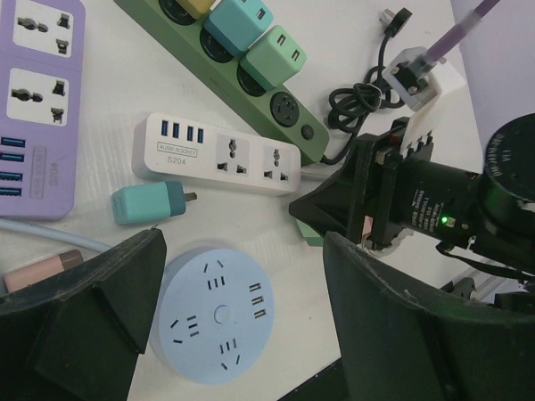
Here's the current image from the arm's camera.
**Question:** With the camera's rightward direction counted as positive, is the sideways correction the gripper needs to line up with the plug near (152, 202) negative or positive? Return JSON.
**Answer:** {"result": "negative"}

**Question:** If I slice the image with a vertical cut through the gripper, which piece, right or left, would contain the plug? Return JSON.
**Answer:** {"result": "left"}

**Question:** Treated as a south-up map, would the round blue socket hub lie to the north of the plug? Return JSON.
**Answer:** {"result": "yes"}

